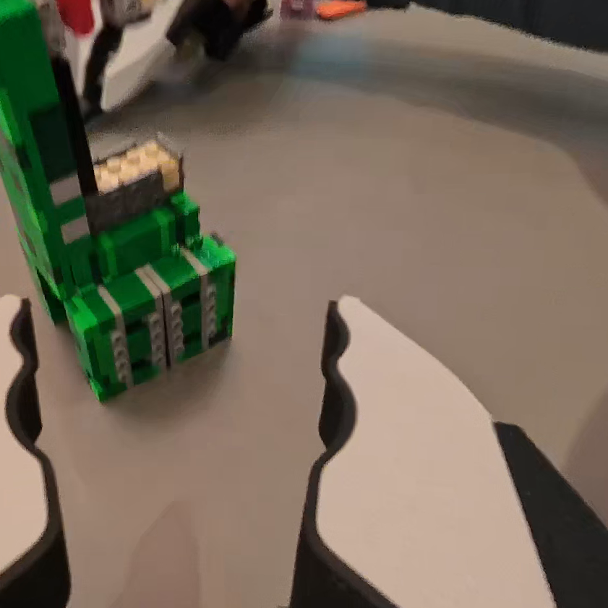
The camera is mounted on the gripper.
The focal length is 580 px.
(1) Depth-wise, which is further back, pixel (17, 607) or the table near (463, 217)?
Solution: the table near (463, 217)
(2) Which has the larger depth value, pixel (177, 3) or the green model near (87, 217)?
Solution: pixel (177, 3)
(3) Need the closer of pixel (275, 61) and pixel (487, 366) to the camera.
Solution: pixel (487, 366)
